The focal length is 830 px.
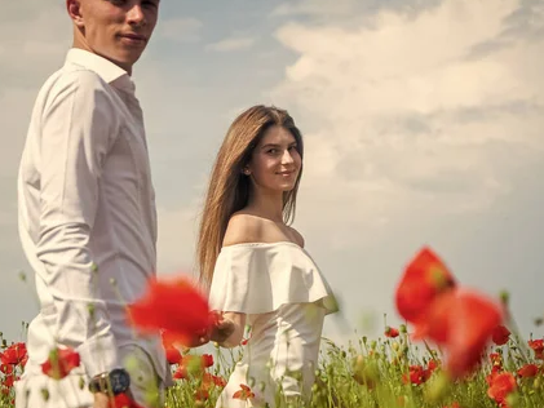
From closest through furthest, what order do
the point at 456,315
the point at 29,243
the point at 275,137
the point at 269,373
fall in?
the point at 456,315 → the point at 29,243 → the point at 269,373 → the point at 275,137

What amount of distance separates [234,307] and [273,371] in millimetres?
299

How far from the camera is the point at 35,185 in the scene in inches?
86.5

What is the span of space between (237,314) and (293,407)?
869 millimetres

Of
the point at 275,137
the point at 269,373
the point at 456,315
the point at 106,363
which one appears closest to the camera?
the point at 456,315

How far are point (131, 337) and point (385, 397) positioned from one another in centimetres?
95

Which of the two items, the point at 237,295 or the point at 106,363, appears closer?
the point at 106,363

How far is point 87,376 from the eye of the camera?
6.16 feet

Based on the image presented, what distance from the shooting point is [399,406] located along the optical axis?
301 cm

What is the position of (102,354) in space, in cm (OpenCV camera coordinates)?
(-39, 35, 189)

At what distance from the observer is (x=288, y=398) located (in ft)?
10.6

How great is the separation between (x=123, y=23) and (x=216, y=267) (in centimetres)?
143

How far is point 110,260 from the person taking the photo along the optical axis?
2.06 meters

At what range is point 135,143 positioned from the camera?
86.2 inches

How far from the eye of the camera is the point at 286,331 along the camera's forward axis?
341 centimetres

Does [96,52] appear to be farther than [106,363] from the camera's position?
Yes

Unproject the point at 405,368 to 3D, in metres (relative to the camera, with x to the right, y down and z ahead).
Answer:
(0.48, 0.60, 3.03)

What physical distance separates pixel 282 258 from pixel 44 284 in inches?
64.4

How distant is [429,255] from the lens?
156cm

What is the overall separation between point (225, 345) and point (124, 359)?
4.33 ft

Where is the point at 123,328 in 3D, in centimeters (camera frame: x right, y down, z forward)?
(-36, 30, 200)

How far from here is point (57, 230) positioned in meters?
1.95

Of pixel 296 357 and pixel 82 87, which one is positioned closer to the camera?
pixel 82 87
